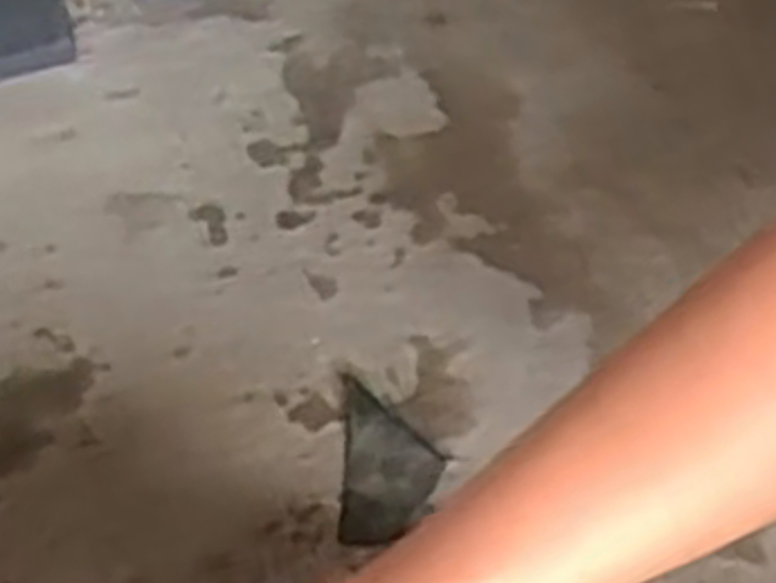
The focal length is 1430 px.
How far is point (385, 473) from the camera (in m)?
0.60
